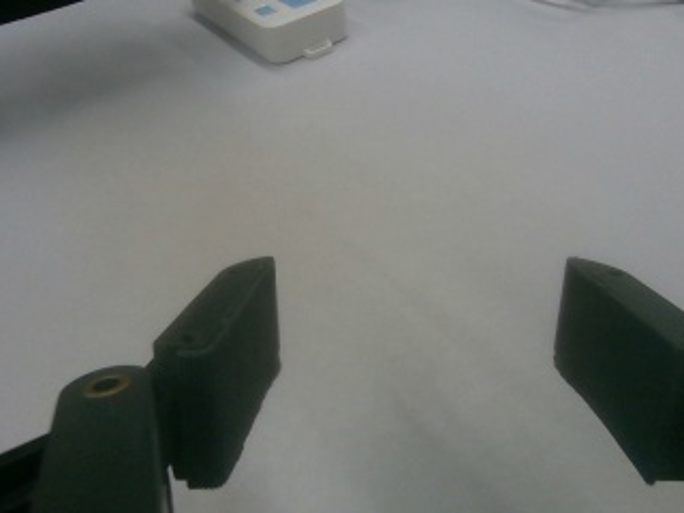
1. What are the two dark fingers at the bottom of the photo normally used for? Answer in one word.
Gripping
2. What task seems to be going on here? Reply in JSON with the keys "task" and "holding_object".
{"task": "unclear; the open gripper is over a mostly bare white surface", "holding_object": false}
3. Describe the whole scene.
Two dark gripper fingers are held apart over a plain white surface. Near the top edge there is part of a white plastic object with blue patches and a small loop on its end. Something thin and pale, perhaps a wire, just shows in the top right corner.
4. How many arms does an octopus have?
An octopus has eight arms.
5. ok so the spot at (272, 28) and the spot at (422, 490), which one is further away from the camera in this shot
Of the spot at (272, 28) and the spot at (422, 490), the more remote from the camera is the spot at (272, 28).
